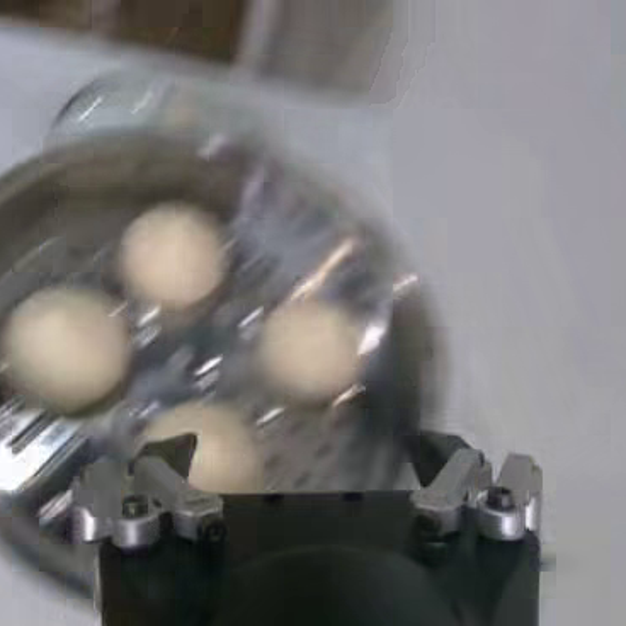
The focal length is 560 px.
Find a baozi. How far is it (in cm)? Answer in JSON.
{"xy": [172, 252], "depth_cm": 35.7}
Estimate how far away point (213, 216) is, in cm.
40.4
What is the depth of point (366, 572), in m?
0.128
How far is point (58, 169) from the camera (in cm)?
33.7
